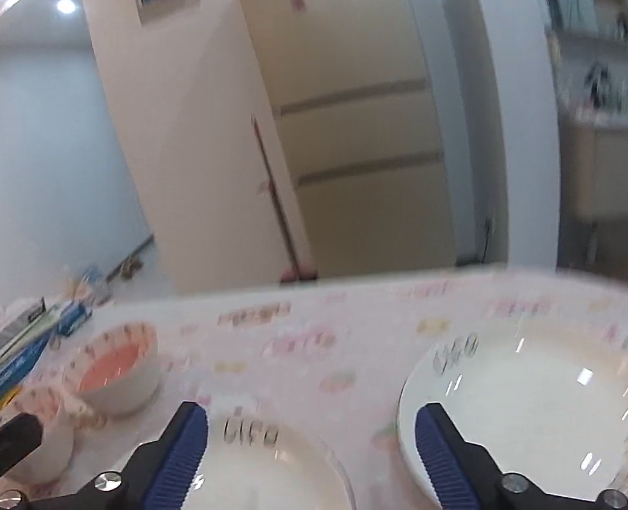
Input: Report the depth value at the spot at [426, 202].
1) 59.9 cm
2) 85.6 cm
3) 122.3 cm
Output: 3
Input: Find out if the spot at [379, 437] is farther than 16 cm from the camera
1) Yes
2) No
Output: 1
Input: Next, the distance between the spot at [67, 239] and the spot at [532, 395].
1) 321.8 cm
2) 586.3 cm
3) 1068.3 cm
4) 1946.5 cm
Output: 1
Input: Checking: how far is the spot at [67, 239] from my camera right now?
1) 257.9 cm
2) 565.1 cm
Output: 1
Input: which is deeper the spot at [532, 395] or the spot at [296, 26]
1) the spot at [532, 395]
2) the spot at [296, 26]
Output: 2
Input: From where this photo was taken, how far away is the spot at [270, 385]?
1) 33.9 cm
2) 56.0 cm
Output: 1
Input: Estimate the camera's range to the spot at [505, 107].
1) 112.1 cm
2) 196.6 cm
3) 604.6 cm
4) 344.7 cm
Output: 1
